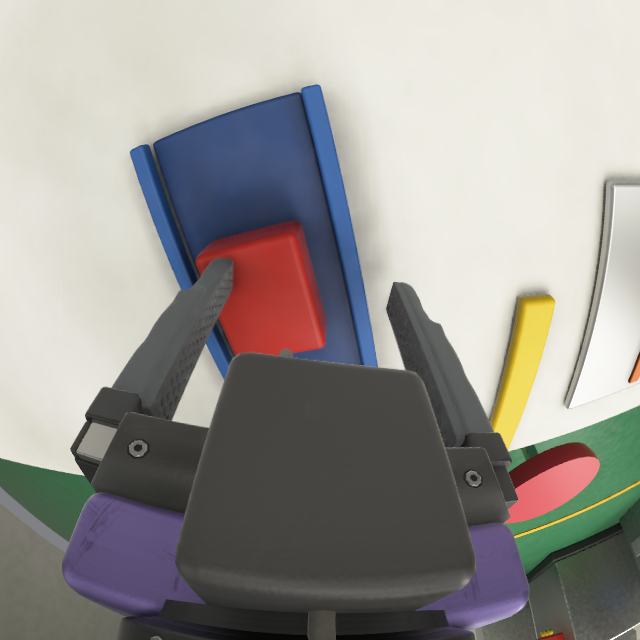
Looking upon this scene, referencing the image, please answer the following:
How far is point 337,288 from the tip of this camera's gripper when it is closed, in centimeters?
3.6

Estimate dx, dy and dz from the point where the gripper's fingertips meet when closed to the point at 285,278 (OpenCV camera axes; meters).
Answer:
(-0.013, -0.003, -0.003)

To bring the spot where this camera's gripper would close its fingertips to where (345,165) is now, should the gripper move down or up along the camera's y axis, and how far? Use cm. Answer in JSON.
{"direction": "up", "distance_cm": 6.8}

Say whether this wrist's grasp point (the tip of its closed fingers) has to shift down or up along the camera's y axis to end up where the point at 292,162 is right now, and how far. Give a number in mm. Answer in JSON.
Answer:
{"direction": "up", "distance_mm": 65}

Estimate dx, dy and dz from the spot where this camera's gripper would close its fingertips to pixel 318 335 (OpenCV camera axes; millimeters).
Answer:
(3, 27, 15)

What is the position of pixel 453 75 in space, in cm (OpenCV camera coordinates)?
(7.3, -13.4, 13.8)

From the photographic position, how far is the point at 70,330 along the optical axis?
24.0 cm

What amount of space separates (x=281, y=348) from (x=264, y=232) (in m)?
0.066

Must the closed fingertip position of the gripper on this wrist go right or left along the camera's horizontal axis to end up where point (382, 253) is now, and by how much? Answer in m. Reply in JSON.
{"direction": "right", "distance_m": 0.042}

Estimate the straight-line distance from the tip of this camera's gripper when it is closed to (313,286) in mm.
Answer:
12

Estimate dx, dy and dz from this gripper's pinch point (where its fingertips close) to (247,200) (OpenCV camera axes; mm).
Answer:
(-36, -48, 5)

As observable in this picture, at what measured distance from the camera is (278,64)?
0.460ft

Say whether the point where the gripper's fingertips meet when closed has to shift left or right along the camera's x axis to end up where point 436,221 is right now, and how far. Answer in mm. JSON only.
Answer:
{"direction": "right", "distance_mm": 74}

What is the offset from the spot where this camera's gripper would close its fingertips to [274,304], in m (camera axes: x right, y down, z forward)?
(-0.020, 0.010, 0.005)

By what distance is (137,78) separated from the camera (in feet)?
0.458

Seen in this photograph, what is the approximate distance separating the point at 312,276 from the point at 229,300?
47 mm

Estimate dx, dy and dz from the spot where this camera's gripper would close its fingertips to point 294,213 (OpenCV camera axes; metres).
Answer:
(-0.010, -0.041, 0.009)

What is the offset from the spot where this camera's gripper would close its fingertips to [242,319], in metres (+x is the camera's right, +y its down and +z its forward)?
(-0.038, 0.018, 0.011)

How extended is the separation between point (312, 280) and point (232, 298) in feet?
0.145

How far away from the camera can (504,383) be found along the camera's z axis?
24.0cm
